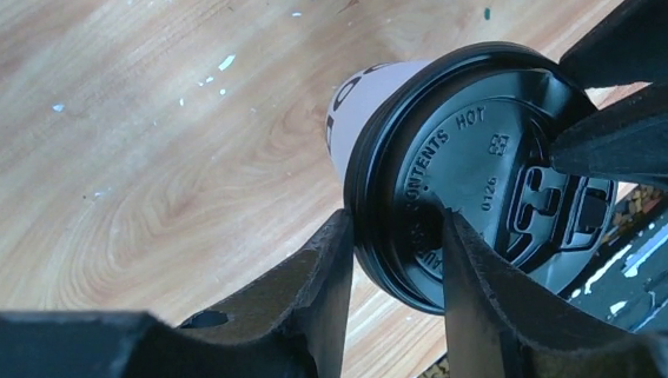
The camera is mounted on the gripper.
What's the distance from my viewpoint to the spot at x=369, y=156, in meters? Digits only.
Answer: 0.140
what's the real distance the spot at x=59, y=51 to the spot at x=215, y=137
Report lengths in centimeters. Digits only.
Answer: 6.9
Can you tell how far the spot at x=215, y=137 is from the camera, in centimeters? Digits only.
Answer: 24.3
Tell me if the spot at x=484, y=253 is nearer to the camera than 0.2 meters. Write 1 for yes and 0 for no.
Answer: 1
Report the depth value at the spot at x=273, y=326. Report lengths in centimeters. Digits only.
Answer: 7.2
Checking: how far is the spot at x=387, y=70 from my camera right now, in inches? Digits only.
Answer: 8.3
